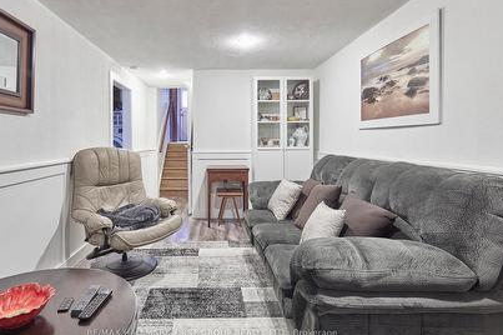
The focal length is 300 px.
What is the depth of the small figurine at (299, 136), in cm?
433.2
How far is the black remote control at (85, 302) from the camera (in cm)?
110.4
